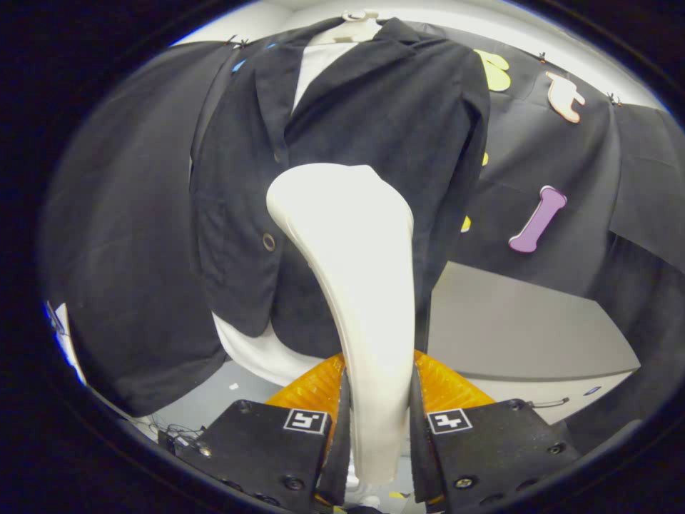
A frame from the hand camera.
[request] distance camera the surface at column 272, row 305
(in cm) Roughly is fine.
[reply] 28 centimetres
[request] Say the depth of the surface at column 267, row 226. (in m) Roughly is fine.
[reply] 0.23 metres
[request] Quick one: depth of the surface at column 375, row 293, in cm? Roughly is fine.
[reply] 12 centimetres
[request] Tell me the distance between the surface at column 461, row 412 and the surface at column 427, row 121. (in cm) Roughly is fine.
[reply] 25 centimetres
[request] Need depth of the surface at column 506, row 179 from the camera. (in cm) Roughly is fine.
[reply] 50 centimetres
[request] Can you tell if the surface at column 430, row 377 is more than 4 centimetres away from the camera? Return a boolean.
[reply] true
